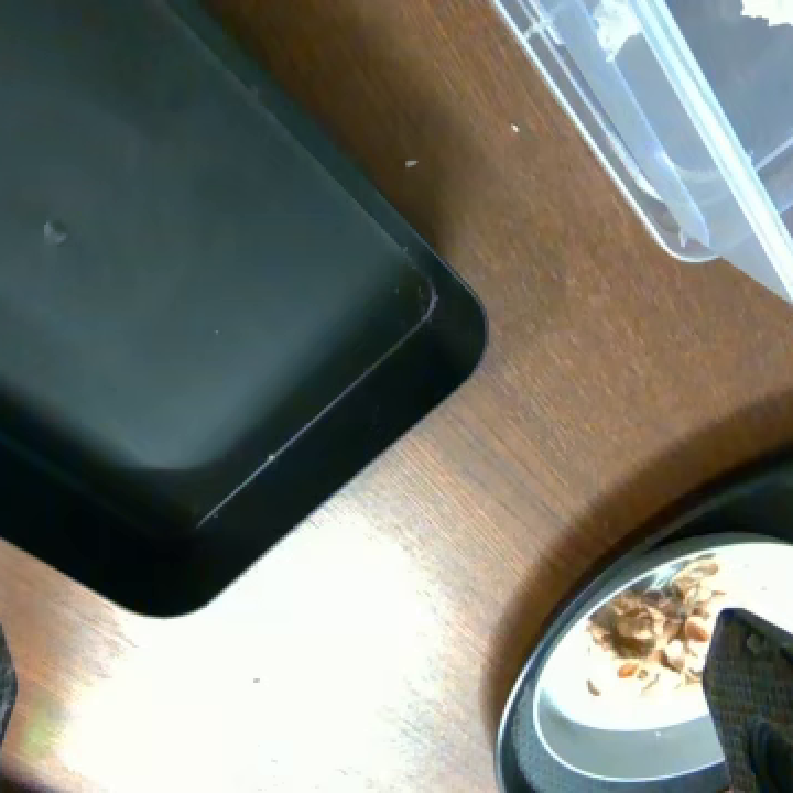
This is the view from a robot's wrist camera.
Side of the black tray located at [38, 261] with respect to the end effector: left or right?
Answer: left
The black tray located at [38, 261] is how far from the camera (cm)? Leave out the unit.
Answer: 25.5
